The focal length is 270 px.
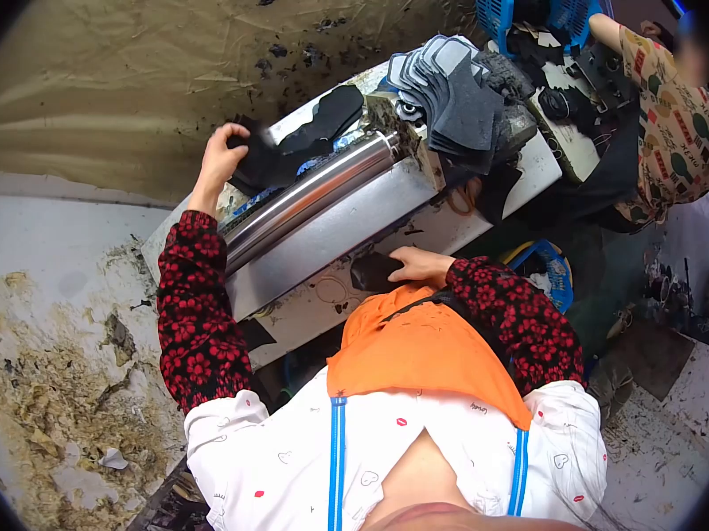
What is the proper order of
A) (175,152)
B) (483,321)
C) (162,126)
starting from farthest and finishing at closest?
(175,152)
(162,126)
(483,321)

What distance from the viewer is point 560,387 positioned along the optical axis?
21.1 cm

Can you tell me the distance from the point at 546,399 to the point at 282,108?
105.7 centimetres

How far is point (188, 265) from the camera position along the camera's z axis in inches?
12.21

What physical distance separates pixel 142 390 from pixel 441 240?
2.805ft

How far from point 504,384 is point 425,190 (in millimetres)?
345

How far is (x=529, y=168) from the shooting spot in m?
0.584

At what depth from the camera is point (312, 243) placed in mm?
474

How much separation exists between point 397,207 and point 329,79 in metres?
0.709

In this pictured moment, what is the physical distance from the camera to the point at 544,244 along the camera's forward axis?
104.5 cm

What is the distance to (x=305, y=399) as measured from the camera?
248mm

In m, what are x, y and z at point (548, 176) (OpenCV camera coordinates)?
(0.542, -0.249, 0.586)

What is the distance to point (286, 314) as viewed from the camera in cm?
65.8

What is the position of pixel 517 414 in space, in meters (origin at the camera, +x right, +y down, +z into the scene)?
(0.153, 0.138, 0.192)

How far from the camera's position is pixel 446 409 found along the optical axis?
206 millimetres

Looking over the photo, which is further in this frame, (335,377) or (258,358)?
(258,358)

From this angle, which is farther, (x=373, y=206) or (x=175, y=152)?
(x=175, y=152)

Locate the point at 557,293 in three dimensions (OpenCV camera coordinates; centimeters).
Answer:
(101.1, 13.5, 107.5)

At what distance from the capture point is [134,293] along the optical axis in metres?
0.625

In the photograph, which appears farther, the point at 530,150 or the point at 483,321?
the point at 530,150

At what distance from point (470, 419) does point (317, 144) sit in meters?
0.586

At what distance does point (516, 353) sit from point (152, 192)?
1.141m

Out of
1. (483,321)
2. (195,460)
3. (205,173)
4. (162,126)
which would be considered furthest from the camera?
(162,126)
